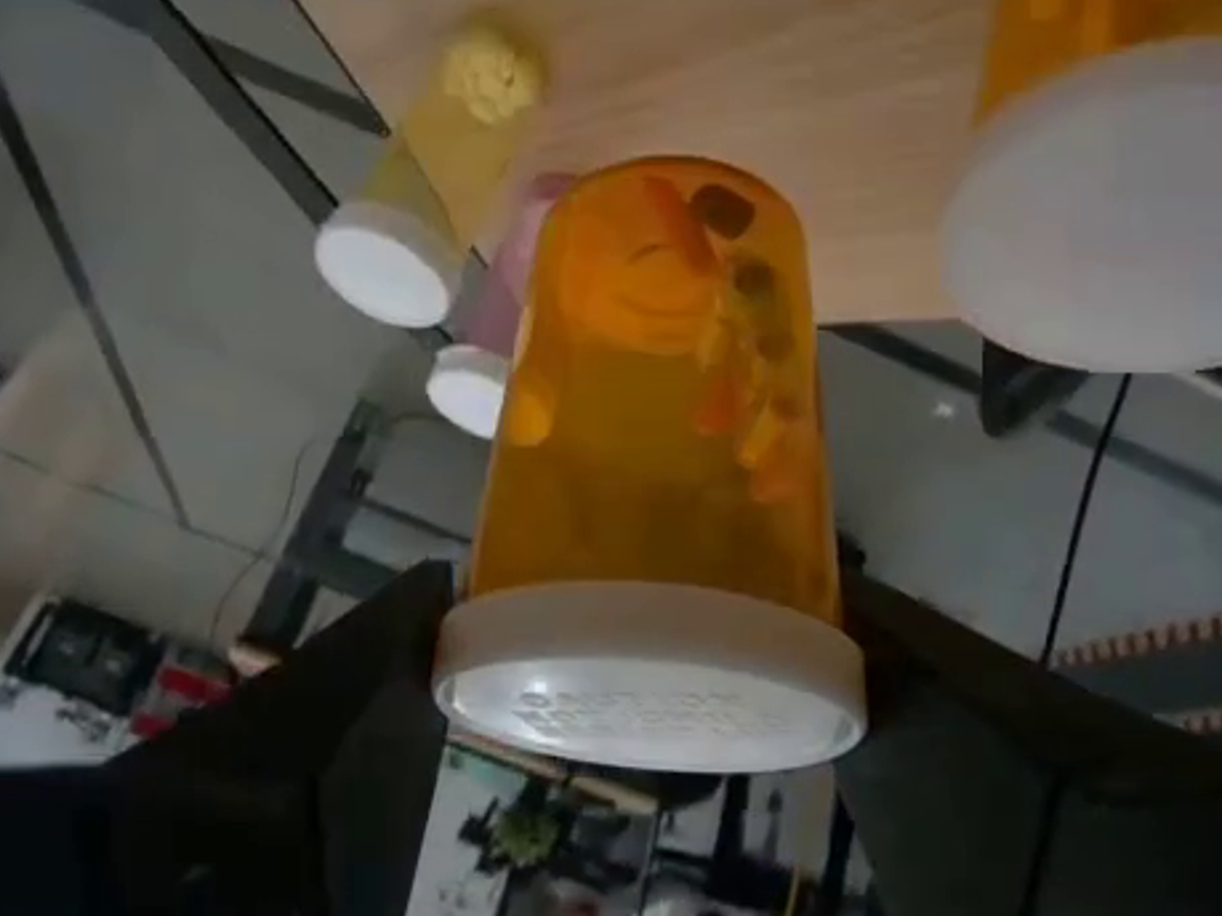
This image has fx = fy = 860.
To grasp the yellow vial at (392, 243), the gripper must open about 23 mm.
Of the white cap at (600, 672) and the yellow vial at (392, 243), the camera is farther from the yellow vial.
